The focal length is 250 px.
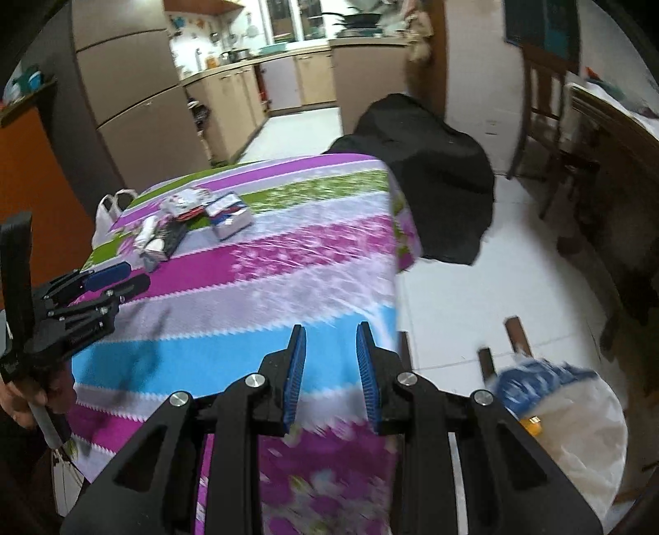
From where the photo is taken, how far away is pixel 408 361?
460 mm

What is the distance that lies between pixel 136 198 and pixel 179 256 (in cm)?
36.6

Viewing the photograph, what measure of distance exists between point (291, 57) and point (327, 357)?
10.328 ft

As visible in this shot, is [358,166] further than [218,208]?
Yes

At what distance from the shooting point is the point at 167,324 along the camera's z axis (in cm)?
22.3

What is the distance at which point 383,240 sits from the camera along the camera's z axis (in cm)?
26.1

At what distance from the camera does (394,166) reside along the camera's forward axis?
88.4 centimetres

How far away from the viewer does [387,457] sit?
13.4cm

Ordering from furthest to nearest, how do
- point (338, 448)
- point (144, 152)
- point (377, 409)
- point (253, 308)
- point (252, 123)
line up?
1. point (252, 123)
2. point (144, 152)
3. point (253, 308)
4. point (338, 448)
5. point (377, 409)

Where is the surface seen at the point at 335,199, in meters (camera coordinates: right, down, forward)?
(0.004, -0.094, 0.321)

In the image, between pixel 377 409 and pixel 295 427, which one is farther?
pixel 295 427

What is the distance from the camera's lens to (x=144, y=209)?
41.3cm

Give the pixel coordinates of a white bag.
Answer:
(577, 436)

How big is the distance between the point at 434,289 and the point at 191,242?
75.5cm

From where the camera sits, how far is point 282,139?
199.4 cm

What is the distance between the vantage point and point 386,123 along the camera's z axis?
40.81 inches

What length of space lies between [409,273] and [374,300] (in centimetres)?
69.7

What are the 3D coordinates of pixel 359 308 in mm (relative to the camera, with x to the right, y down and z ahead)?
(23, 32, 213)
